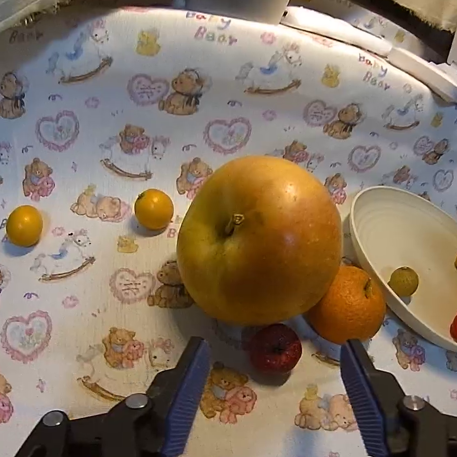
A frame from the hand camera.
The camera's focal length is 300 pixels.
Judged by actual dimensions rather than image size, the smaller of the small yellow fruit at (153,208) and the large yellow-orange apple is the small yellow fruit.
To place the small yellow fruit at (153,208) at the large yellow-orange apple, the robot would have to move it horizontally to the right in the image.
If the robot picked up the small yellow fruit at (153,208), it would carry it to the cream plate at (396,228) by moving it to the right in the frame.
the large yellow-orange apple is the destination; in depth from the camera, the small yellow fruit at (153,208) goes closer
Compared with the small yellow fruit at (153,208), the cream plate at (396,228) is, in distance from the camera, farther.
